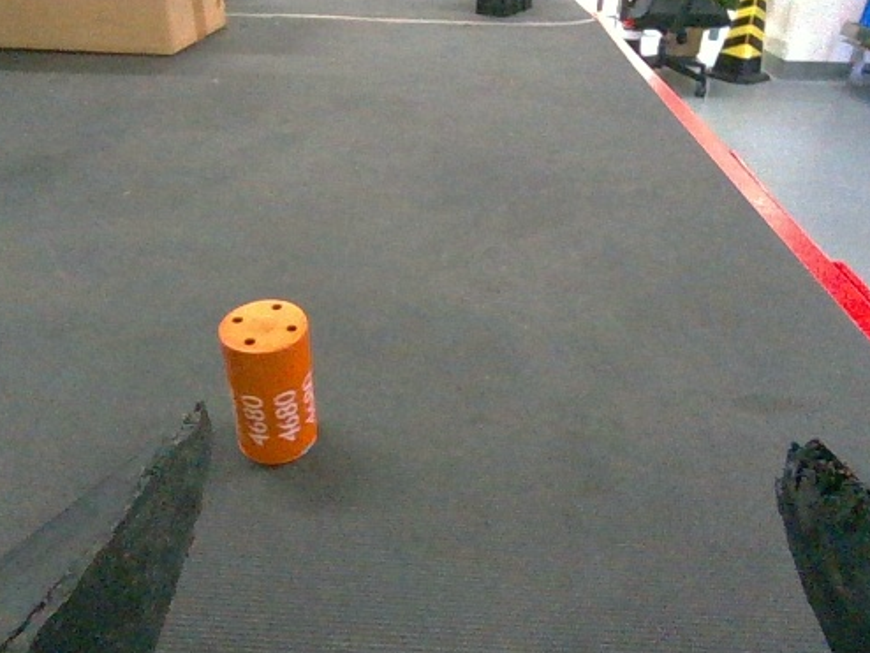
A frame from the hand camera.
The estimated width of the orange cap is 0.042m.
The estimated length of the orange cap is 0.090m.
